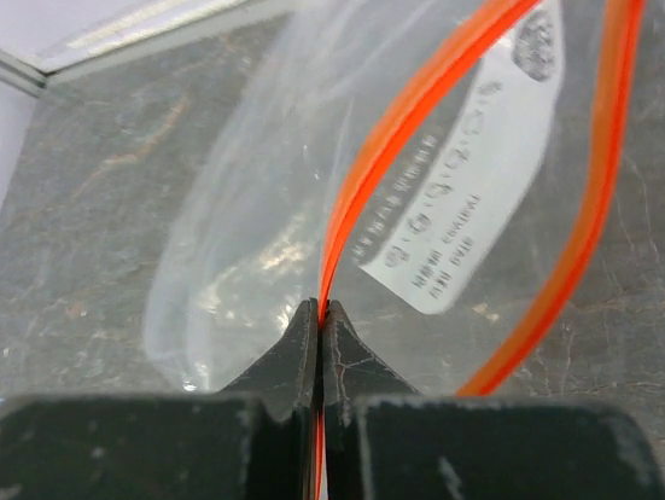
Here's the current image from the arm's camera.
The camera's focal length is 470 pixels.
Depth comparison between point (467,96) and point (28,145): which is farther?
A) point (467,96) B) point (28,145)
B) point (28,145)

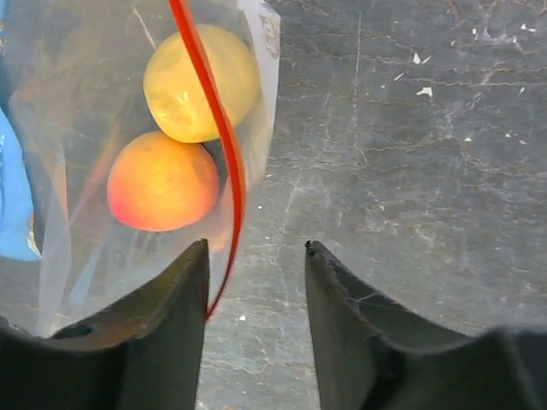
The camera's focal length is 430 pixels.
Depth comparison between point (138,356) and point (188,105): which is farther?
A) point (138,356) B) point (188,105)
B) point (188,105)

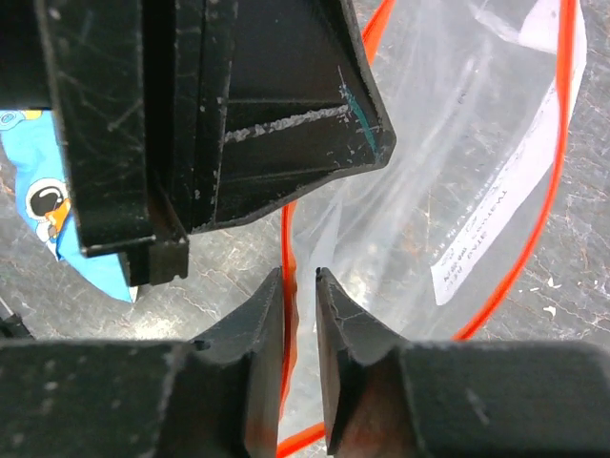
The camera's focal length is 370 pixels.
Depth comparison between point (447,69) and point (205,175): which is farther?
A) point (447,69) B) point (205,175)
A) point (447,69)

